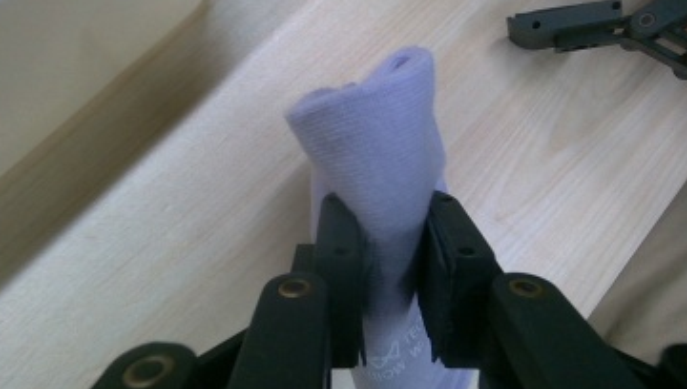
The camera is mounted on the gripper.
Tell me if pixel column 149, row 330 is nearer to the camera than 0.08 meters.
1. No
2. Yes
1
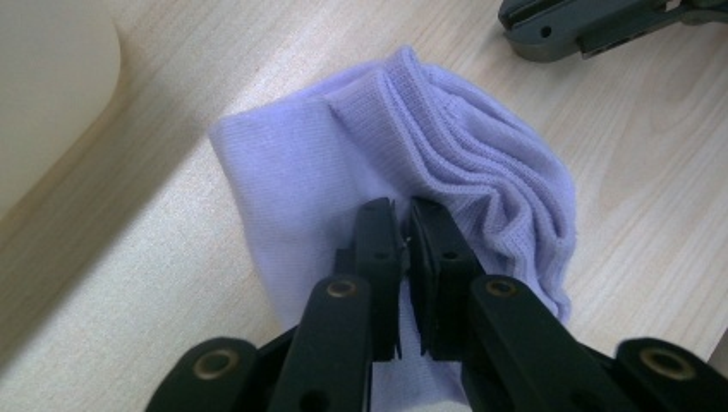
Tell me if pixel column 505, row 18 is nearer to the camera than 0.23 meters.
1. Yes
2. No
1
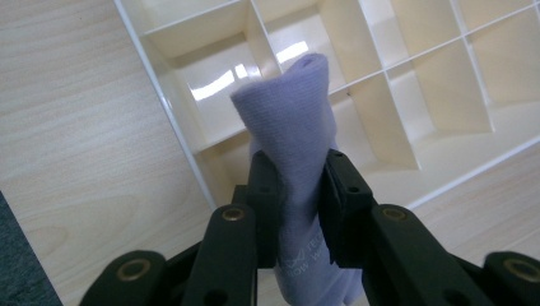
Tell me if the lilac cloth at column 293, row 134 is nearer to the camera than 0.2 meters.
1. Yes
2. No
1
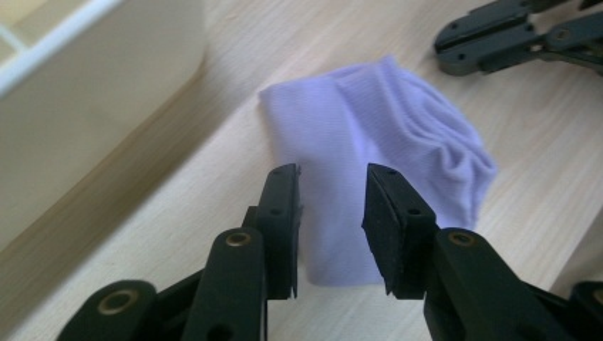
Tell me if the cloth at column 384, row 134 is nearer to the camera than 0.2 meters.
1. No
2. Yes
2
